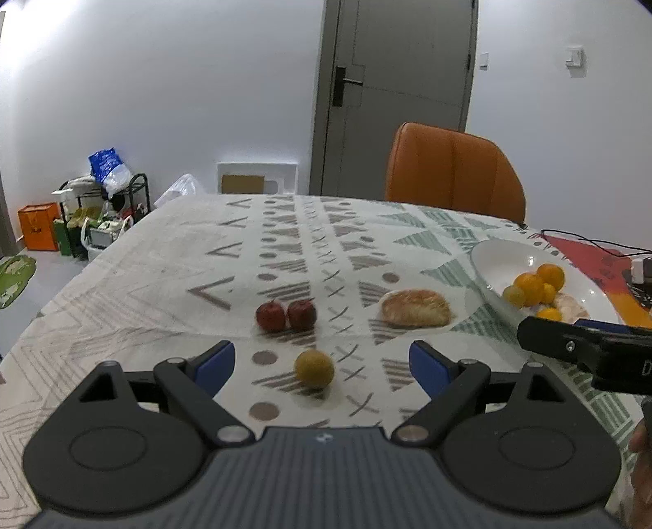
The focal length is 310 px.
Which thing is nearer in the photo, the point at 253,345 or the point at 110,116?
the point at 253,345

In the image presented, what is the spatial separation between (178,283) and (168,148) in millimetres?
1639

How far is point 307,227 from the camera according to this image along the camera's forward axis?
16.27 inches

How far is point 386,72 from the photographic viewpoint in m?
1.42

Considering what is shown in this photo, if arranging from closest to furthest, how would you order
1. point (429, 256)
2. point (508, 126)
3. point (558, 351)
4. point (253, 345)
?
point (558, 351), point (253, 345), point (429, 256), point (508, 126)

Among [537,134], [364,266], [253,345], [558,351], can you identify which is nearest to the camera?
[558,351]

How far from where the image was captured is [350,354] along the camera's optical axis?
0.23 metres

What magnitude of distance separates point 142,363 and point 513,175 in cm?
97.9

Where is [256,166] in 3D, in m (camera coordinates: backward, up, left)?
(-1.616, 0.551, 0.383)

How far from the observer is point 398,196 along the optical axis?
707 mm

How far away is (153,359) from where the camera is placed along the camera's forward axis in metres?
0.19

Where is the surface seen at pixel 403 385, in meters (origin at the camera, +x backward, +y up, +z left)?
(-0.200, -0.085, -0.055)

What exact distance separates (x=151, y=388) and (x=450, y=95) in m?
1.92

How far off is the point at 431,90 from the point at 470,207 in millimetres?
1070

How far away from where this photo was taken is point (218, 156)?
1.59 m

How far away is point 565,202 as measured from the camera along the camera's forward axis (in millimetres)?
883

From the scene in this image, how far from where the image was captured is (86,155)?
1.44 meters

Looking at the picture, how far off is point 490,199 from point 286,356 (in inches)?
32.99

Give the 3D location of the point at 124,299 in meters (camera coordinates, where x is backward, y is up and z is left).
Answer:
(-0.241, -0.032, 0.189)

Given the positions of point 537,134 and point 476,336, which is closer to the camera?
point 476,336

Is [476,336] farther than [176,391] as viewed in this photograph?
Yes

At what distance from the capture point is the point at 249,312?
0.25 metres

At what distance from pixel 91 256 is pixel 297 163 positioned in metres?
1.31
